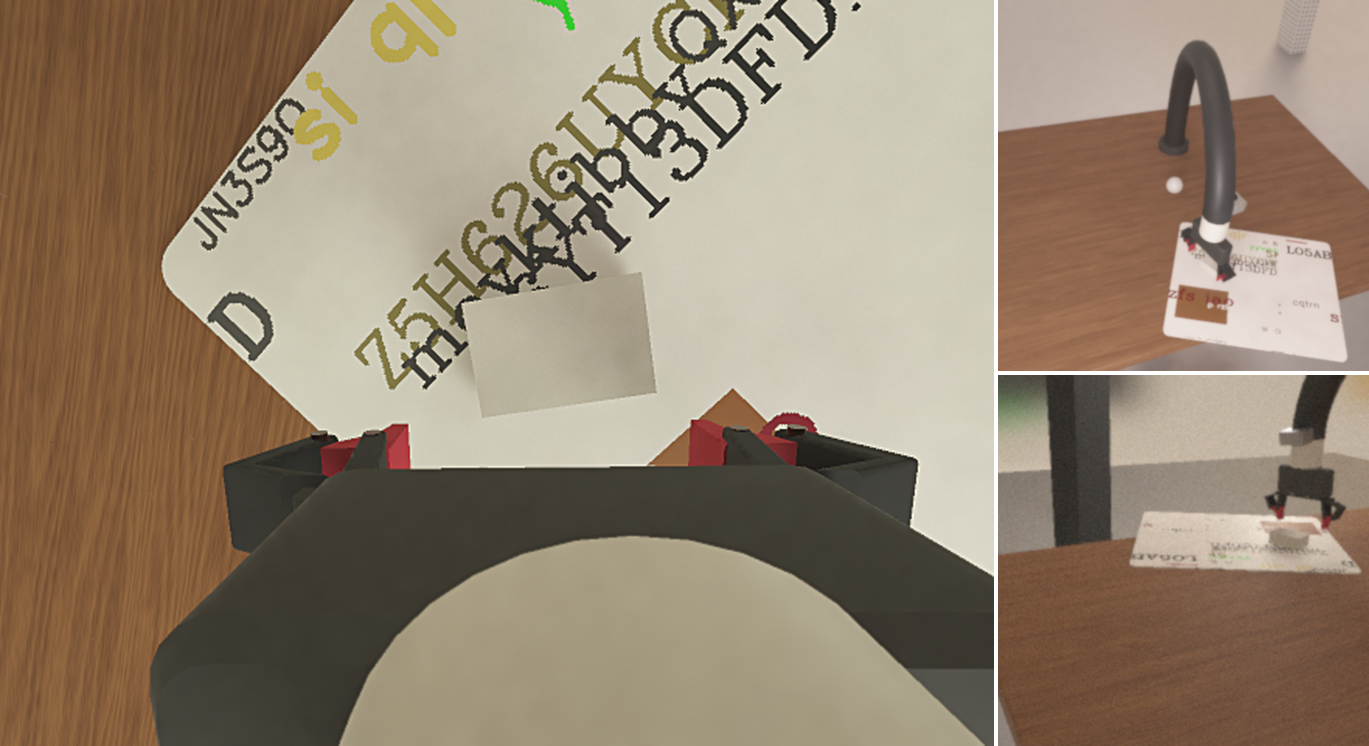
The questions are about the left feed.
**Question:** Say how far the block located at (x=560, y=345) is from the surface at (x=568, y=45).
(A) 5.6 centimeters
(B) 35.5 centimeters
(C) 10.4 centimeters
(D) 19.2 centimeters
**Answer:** C

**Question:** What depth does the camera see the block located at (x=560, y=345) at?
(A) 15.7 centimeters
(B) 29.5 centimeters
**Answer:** A

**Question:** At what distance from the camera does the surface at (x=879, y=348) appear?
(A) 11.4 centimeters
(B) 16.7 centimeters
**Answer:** B

